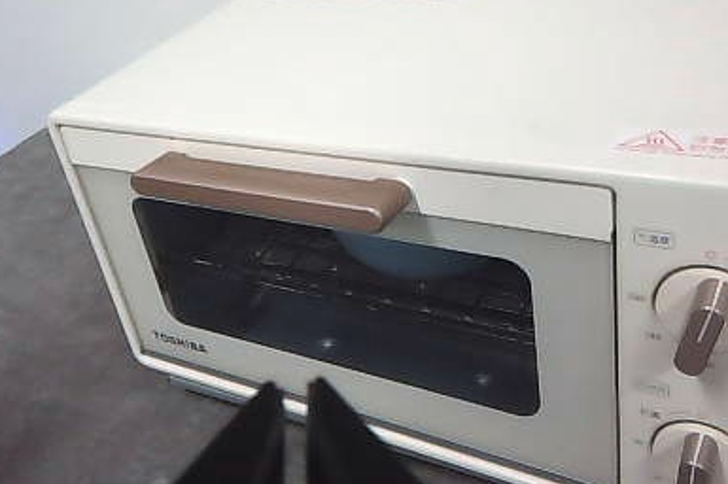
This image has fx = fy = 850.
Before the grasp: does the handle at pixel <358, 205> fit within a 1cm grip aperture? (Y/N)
N
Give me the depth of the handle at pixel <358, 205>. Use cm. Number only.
33.8
